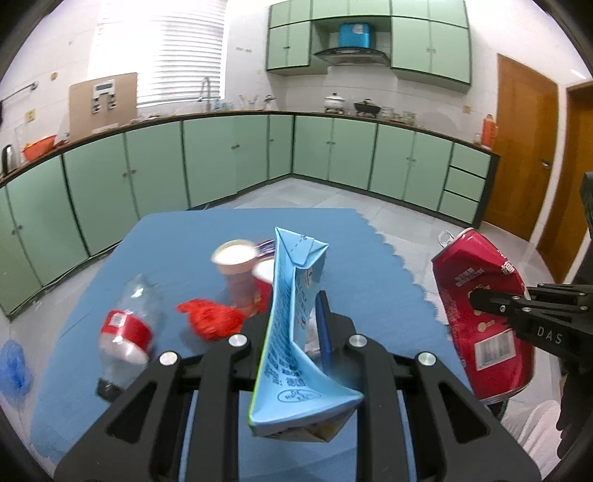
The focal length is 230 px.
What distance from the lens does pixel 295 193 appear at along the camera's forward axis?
6.991 ft

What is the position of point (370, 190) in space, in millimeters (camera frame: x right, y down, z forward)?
(713, -527, 2150)

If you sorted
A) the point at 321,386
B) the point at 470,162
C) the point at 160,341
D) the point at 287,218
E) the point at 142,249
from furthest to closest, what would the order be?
1. the point at 470,162
2. the point at 287,218
3. the point at 142,249
4. the point at 160,341
5. the point at 321,386

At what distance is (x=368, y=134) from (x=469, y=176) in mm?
1016

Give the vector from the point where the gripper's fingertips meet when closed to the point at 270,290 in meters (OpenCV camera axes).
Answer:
(-0.025, 0.007, 0.068)

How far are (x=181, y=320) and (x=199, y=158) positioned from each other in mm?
1572

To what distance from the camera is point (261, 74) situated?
2.200m

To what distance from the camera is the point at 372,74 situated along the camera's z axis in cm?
198.8

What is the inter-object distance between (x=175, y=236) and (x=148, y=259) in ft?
0.279

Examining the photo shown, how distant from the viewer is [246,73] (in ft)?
6.667

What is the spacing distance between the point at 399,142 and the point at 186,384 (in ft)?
7.141

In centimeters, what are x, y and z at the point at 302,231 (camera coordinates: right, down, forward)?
(0.8, -2.2, 43.7)

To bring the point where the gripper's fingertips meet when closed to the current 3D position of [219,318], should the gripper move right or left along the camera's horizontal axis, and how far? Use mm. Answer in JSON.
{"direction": "left", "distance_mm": 71}

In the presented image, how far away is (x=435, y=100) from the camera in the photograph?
175.4 centimetres

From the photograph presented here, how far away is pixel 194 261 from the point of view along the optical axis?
0.344 m

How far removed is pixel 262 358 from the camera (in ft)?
0.232

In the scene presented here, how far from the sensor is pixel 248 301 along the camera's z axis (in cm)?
25.5

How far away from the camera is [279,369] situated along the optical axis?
0.070 m

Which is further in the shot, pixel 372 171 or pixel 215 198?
pixel 372 171

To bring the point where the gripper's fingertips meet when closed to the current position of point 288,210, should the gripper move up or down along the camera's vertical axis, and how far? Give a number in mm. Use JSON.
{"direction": "up", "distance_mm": 111}

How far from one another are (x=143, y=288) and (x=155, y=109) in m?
1.987

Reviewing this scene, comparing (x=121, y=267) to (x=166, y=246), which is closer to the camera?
(x=121, y=267)

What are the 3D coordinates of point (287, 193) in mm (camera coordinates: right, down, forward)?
(-109, -463, 2096)

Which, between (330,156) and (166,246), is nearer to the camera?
(166,246)

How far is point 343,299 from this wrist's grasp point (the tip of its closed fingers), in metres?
0.175

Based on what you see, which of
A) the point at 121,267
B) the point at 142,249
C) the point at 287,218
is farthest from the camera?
the point at 287,218

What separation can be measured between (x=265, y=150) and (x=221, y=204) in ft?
2.297
